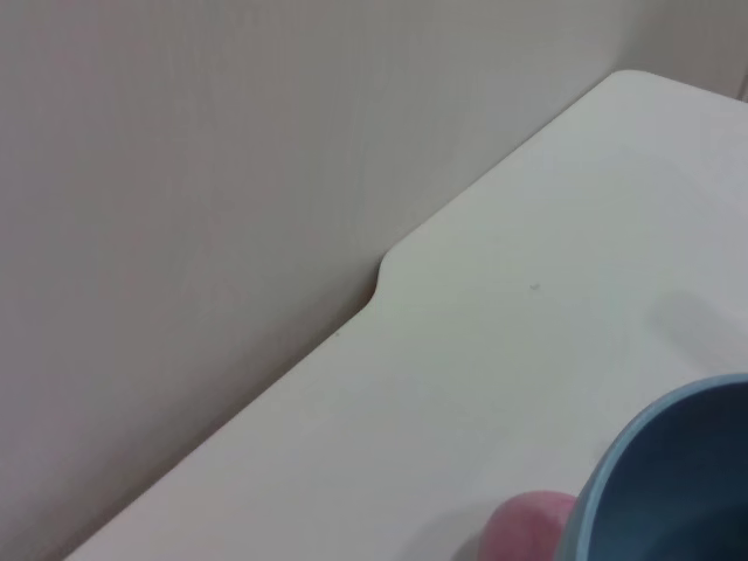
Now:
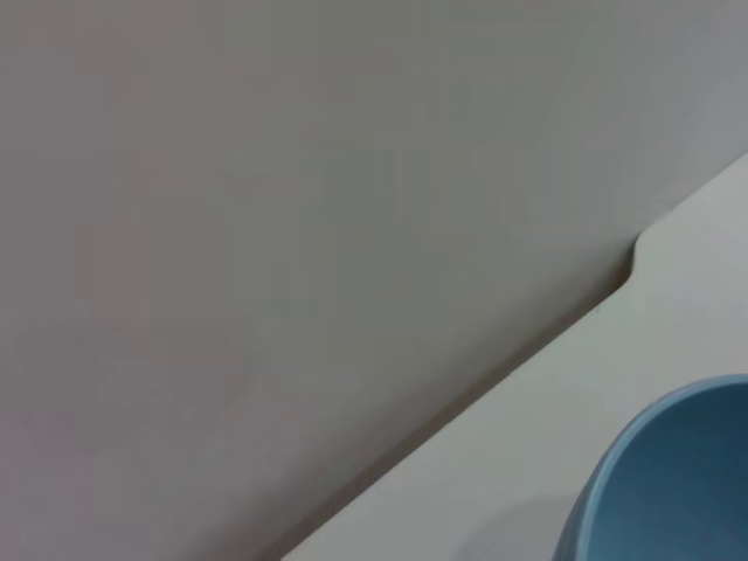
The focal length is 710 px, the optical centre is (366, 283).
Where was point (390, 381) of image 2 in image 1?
[102, 428]
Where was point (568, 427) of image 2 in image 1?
[297, 460]
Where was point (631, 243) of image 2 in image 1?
[379, 263]
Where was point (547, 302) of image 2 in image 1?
[291, 326]
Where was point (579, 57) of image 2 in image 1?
[283, 83]
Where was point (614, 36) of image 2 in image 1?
[322, 62]
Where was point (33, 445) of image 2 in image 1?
out of view
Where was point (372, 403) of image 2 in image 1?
[80, 455]
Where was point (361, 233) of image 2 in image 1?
[26, 274]
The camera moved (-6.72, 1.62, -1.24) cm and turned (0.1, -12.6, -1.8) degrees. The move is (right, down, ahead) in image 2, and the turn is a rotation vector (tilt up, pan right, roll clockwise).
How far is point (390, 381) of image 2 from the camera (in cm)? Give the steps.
Same point in image 1: (102, 428)
Lens distortion: small
Without the rotation = (102, 428) rotated by (-0.1, 12.6, 1.8) degrees = (265, 416)
Disparity in x = 265 − 390 = -125 px
Pixels from centre = 265 − 366 = -101 px
Depth = (focal length × move right − pixels from centre × move ahead) ÷ disparity = (710 × (-6.72) − (-101) × (-1.24)) ÷ (-125) = (-4771.2 − 125.24) ÷ (-125) = -4896.44 ÷ (-125) = 39.2 cm
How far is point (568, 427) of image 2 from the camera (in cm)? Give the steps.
Same point in image 1: (297, 460)
Lens distortion: small
Without the rotation = (297, 460) rotated by (-0.1, 12.6, 1.8) degrees = (448, 462)
Disparity in x = 448 − 568 = -120 px
Pixels from centre = 448 − 366 = 82 px
Depth = (focal length × move right − pixels from centre × move ahead) ÷ disparity = (710 × (-6.72) − 82 × (-1.24)) ÷ (-120) = (-4771.2 − (-101.68)) ÷ (-120) = -4669.52 ÷ (-120) = 38.9 cm
